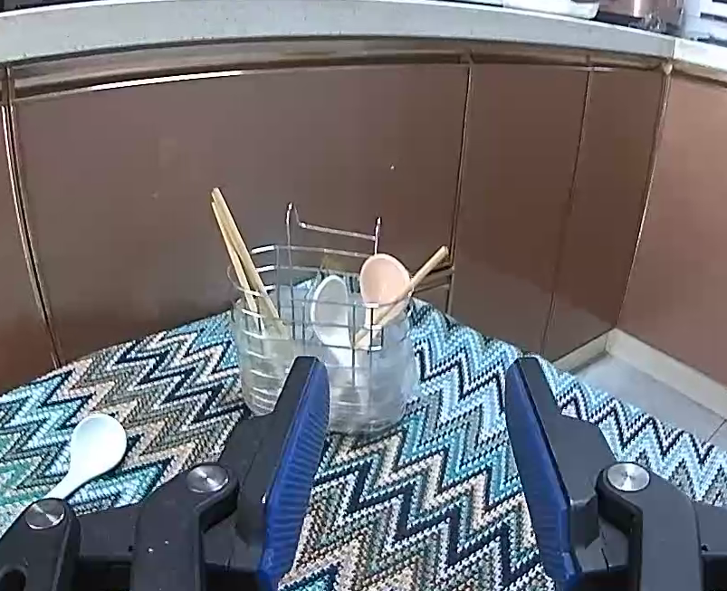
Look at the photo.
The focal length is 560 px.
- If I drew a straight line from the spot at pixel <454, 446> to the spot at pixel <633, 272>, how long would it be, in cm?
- Approximately 96.1 cm.
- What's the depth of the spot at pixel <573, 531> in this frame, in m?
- Roughly 0.073 m.
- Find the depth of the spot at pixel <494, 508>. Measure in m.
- Depth: 0.390 m.
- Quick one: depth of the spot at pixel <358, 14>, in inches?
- Its depth is about 22.1 in.
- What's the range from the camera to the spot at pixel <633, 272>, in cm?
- That's 121.2 cm.
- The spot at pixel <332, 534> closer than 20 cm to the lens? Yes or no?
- No.
